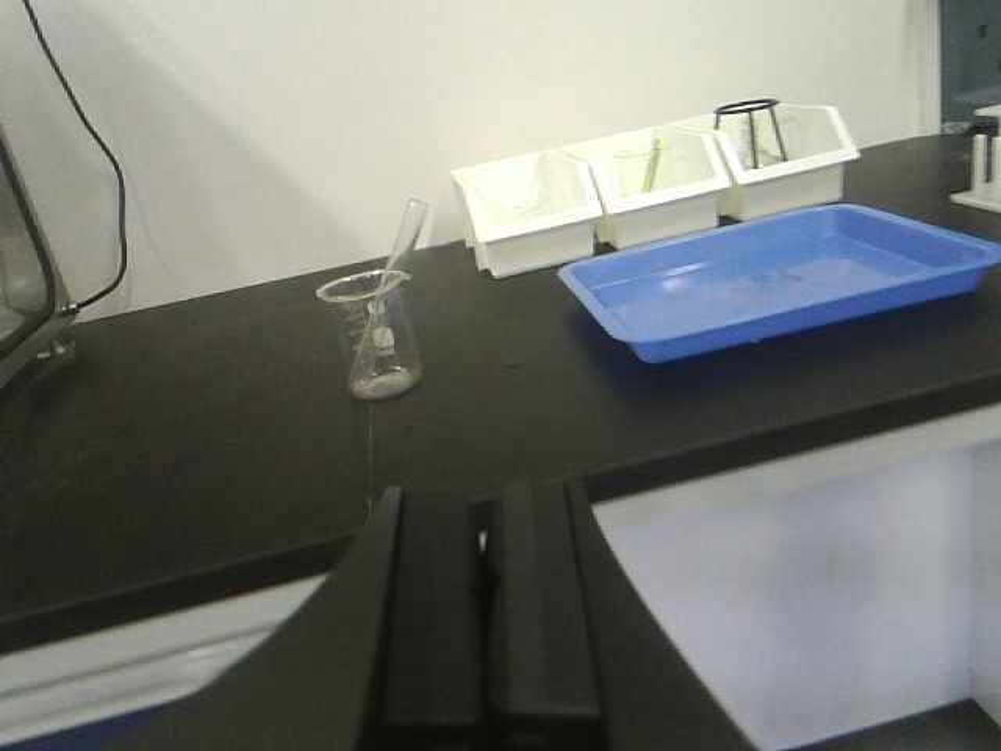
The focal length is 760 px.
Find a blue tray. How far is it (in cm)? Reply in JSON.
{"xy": [801, 269], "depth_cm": 75.0}
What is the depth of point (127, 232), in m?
1.124
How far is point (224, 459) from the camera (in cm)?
61.2
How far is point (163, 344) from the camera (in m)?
0.947
